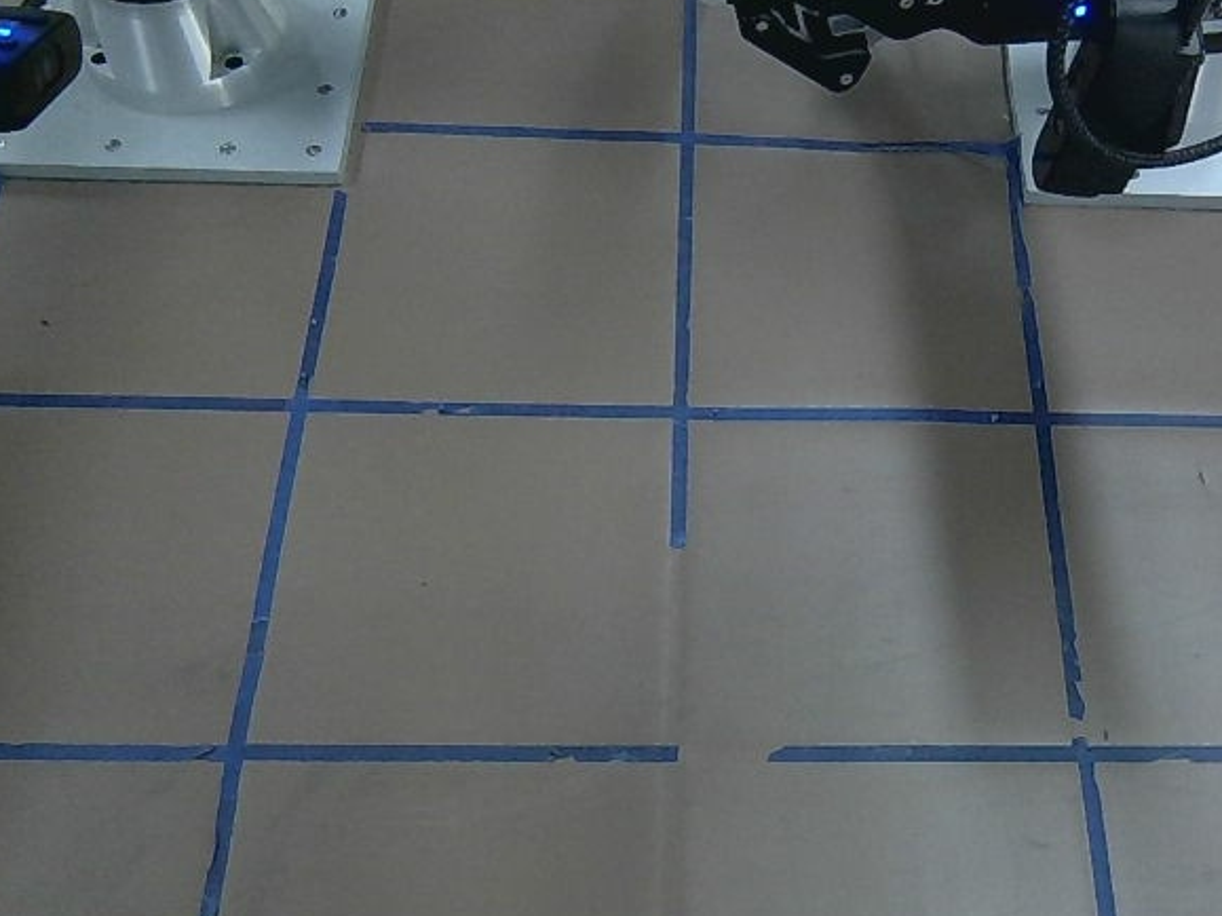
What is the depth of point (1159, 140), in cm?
50.2
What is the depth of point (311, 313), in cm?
99.5
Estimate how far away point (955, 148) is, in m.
1.091
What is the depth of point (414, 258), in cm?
102.7
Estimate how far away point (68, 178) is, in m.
1.041
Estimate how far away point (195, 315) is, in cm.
99.1
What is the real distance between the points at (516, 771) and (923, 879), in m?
0.239
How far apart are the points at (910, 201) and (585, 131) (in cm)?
24.7
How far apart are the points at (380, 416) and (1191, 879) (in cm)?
57.7
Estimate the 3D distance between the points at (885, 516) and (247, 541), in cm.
39.7
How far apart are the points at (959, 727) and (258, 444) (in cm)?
48.0
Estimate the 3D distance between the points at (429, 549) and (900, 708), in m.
0.306
